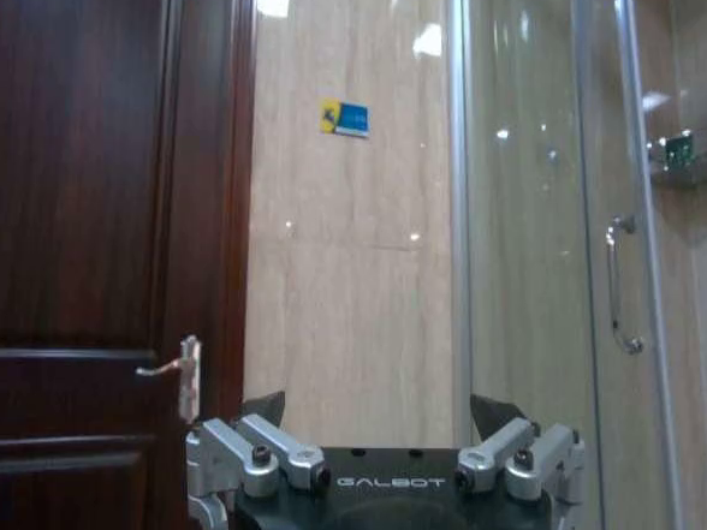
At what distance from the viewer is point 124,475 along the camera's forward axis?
2.778ft

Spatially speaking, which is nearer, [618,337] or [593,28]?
[618,337]

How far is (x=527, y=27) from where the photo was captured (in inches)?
34.73

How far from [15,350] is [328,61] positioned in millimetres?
843

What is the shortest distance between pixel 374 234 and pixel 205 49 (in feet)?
1.826

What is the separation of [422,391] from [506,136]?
20.49 inches

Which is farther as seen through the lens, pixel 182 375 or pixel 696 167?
pixel 696 167

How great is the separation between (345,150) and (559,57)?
1.567 feet

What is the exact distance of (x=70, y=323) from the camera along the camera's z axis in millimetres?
855

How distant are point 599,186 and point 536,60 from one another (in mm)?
299

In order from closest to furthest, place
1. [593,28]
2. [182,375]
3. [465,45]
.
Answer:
[593,28] < [182,375] < [465,45]

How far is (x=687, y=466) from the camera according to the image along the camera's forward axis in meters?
1.113

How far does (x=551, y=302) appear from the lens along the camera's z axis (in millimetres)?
732

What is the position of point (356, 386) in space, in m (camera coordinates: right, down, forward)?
(0.009, 0.210, 0.903)

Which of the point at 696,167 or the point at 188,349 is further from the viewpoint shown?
the point at 696,167

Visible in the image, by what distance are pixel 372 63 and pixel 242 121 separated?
0.357m

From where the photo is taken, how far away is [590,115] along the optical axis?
2.177 ft

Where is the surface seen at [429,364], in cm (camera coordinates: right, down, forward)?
(18.9, 18.4, 95.6)

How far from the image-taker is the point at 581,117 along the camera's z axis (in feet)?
2.211

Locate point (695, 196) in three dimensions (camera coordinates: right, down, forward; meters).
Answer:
(1.102, -0.165, 1.237)

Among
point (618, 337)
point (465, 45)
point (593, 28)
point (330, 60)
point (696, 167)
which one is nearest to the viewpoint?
point (618, 337)

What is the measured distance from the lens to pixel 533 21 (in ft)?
2.790

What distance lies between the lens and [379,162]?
98.7 cm
